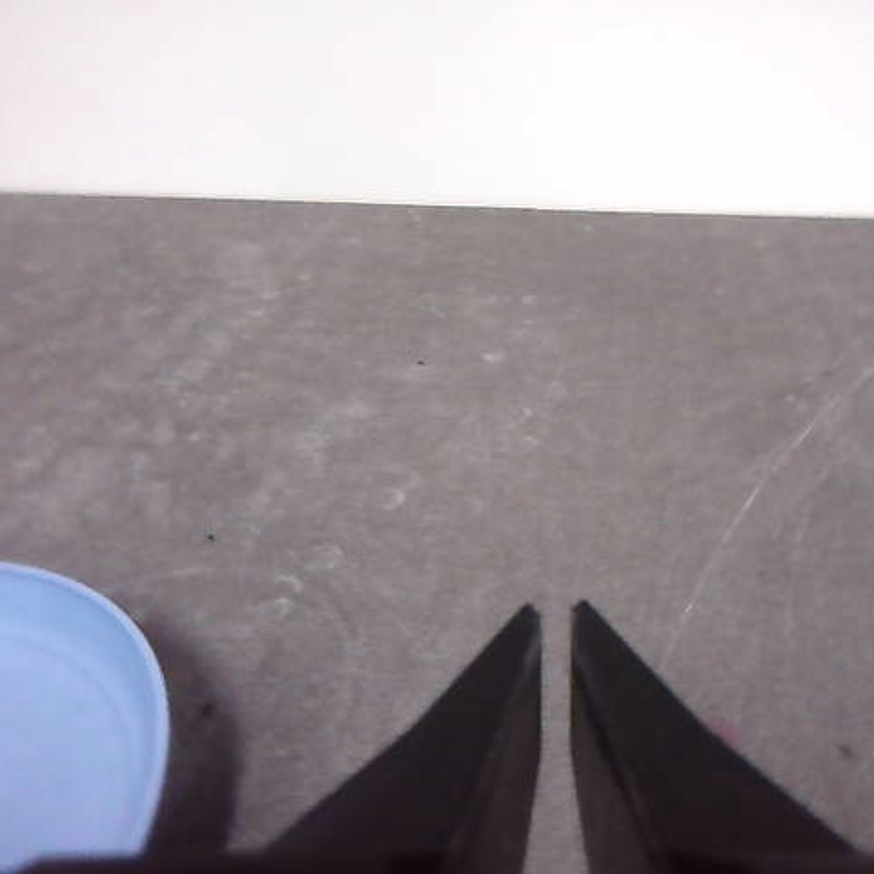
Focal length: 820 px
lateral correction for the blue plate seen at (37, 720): left
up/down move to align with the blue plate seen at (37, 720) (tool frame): down: 9.9 cm
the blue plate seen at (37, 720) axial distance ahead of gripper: 9.8 cm
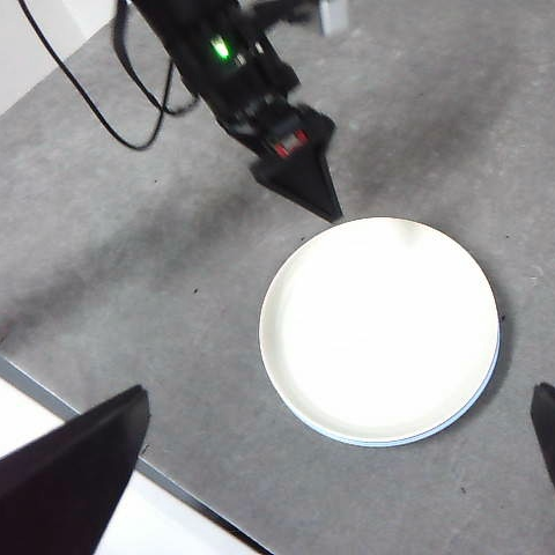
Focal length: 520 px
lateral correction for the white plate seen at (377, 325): right
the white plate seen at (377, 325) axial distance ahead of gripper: 31.4 cm
